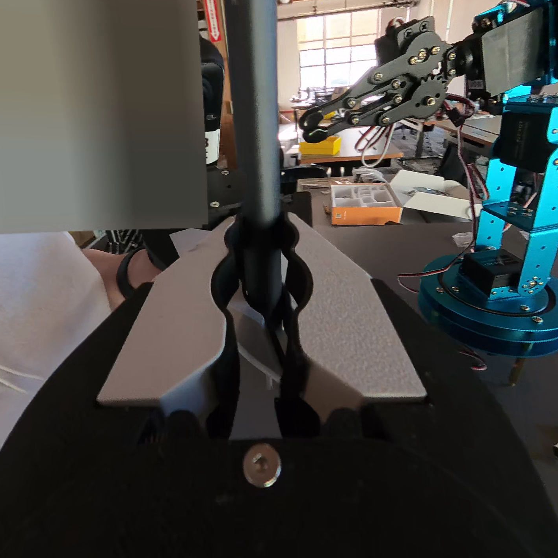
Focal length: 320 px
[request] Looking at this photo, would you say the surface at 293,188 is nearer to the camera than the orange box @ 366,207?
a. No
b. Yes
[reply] a
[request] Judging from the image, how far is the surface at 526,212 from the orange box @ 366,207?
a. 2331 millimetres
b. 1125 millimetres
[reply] b
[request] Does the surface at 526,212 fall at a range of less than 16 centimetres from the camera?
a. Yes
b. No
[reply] b
